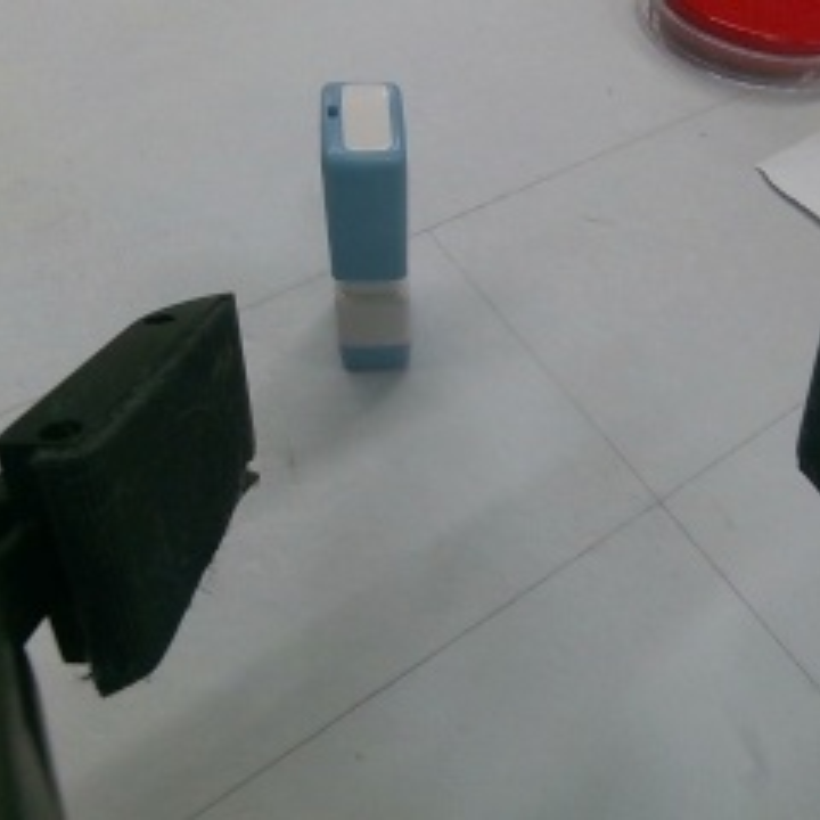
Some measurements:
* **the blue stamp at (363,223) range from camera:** 13 centimeters
